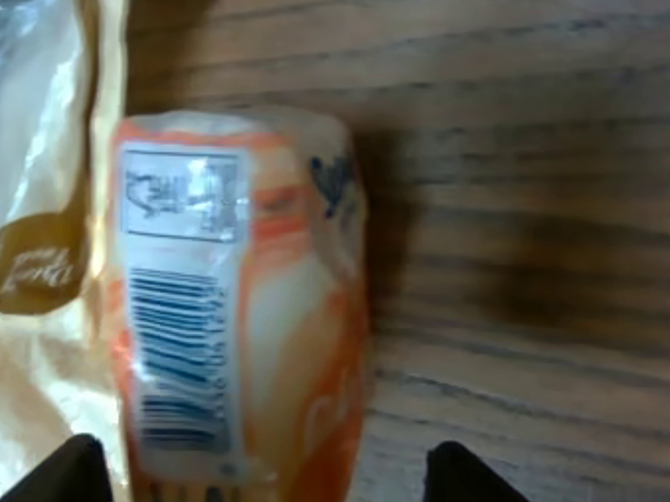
Compute the lateral displacement of the orange packet at (238,338) from the center of the fingertips. Tell me briefly.
About 0.5 centimeters left, I think.
Estimate the vertical offset, in the gripper frame, from the end-effector axis to the orange packet at (238,338). Tell me briefly.
About 2.6 centimeters up.
